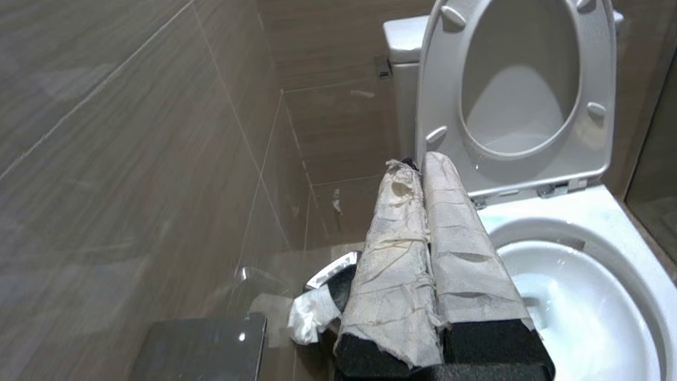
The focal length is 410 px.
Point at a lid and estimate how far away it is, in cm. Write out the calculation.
Position in the image: (516, 110)
Endpoints: (419, 80), (615, 80)
Size in the image = 615 - 419 = 196 px
Real size ≈ 36.7 cm
Distance from the camera = focal length · real size / size in the image = 410 · 36.7 / 196 = 76.8 cm
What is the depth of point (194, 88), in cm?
53.8
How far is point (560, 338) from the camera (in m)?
0.810
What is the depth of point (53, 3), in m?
0.314
